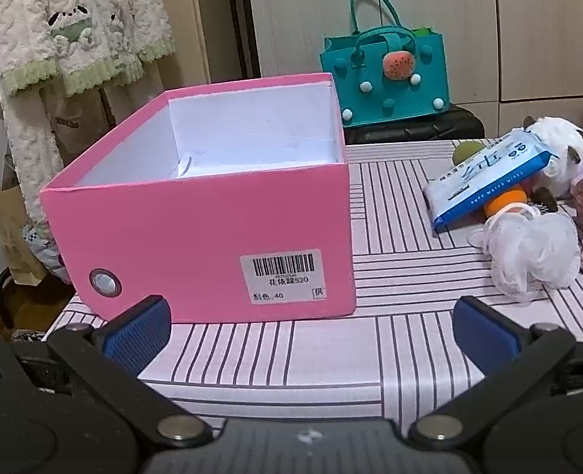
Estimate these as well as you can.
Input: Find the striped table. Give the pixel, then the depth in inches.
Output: <361, 353>, 10 inches
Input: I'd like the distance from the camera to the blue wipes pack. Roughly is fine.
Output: The blue wipes pack has a depth from the camera of 13 inches.
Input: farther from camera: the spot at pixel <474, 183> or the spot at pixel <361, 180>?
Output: Of the two, the spot at pixel <474, 183> and the spot at pixel <361, 180>, the farther is the spot at pixel <361, 180>.
